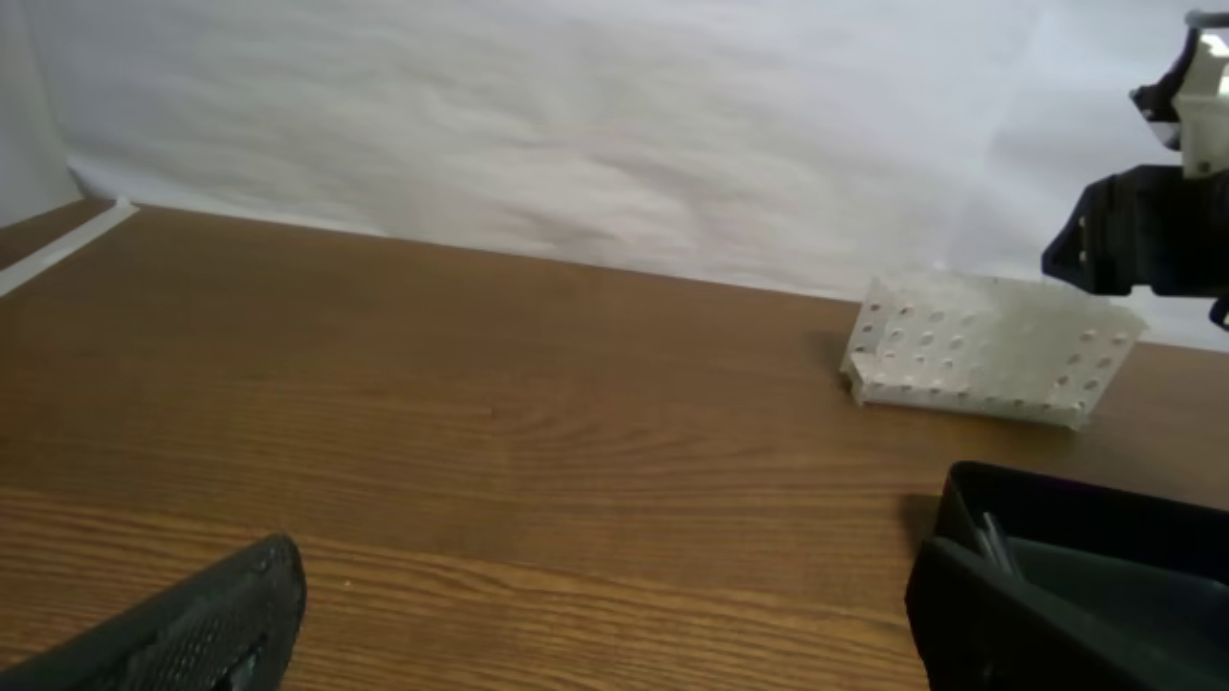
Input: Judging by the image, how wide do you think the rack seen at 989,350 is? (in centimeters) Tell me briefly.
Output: Something like 10.4 centimeters.
